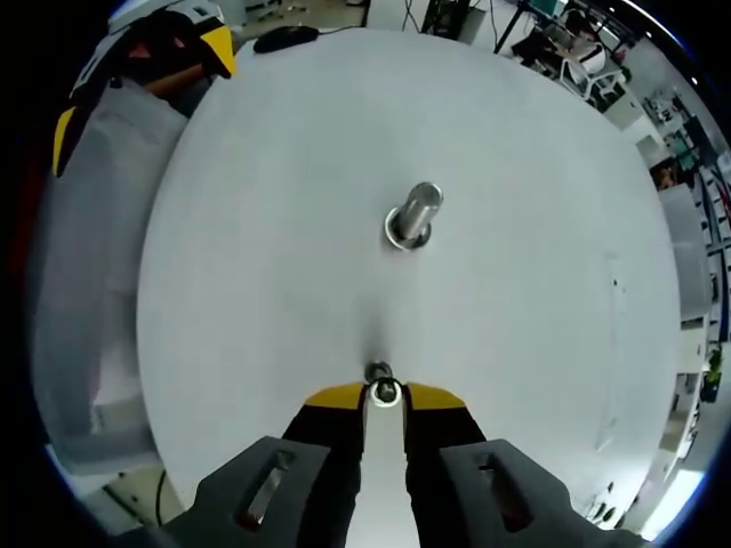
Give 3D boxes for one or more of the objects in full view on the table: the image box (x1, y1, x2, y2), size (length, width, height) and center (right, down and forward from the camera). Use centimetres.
1. silver metal bolt: [385, 183, 443, 251]; [3.4, 2.3, 6.6]; [3.0, -3.4, 15.7] cm

